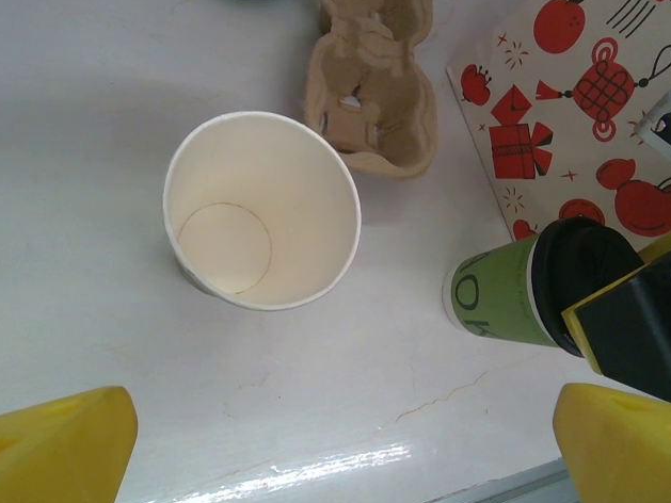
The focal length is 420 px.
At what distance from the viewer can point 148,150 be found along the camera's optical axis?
268 millimetres

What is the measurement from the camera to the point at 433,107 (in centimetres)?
31.6

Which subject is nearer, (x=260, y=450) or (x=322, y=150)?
(x=322, y=150)

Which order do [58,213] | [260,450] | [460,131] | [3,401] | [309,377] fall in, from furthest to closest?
[460,131] → [309,377] → [260,450] → [58,213] → [3,401]

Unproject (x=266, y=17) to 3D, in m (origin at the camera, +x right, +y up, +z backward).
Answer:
(-0.053, 0.180, -0.319)

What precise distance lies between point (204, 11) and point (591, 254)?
0.307m

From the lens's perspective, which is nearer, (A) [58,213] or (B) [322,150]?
(B) [322,150]

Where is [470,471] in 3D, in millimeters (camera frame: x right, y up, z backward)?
(107, -174, -329)

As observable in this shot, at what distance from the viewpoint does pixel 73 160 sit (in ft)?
0.816

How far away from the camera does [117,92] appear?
26.6cm

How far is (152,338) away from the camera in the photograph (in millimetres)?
251

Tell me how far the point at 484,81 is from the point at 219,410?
330mm

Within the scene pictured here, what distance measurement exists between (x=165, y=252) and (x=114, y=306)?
1.70 inches

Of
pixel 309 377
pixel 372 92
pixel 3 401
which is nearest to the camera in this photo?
pixel 3 401

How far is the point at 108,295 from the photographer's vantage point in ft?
0.803

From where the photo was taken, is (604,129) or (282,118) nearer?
(282,118)

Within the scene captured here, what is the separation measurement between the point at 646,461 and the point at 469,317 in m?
0.253

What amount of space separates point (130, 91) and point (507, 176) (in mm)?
304

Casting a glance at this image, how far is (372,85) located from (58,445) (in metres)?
0.312

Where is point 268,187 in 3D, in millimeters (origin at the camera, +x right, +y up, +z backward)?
(-39, 38, -246)

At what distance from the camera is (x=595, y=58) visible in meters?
0.275

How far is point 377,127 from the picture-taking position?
34.1cm

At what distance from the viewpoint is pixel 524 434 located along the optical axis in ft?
1.173
